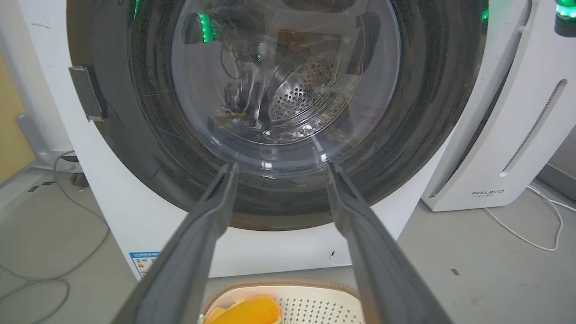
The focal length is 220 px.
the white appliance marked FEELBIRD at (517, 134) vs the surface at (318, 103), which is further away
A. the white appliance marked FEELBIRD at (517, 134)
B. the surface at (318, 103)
A

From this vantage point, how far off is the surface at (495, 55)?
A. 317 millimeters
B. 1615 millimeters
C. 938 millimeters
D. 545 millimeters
D

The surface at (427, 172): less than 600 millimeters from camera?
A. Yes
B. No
A

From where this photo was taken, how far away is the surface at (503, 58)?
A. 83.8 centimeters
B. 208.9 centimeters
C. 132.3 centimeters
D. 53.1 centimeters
D

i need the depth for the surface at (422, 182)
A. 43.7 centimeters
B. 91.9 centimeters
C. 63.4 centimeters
A

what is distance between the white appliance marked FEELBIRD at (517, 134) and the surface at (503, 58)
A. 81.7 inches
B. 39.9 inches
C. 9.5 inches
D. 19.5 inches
C

